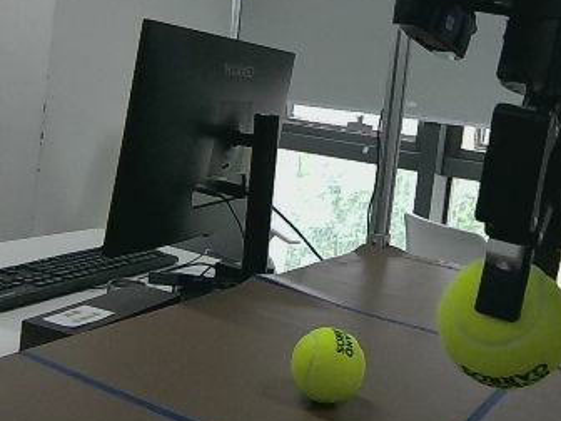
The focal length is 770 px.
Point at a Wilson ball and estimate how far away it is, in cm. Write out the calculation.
Pixel: (328, 363)
Edge pixels: (328, 328), (328, 403)
Size in the image = 403 - 328 = 75 px
Actual size ≈ 6.5 cm
Depth = focal length × actual size / size in the image = 770 × 6.5 / 75 = 66.7 cm
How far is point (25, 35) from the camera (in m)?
2.309
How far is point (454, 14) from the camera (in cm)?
43.0
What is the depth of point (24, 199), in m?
2.304
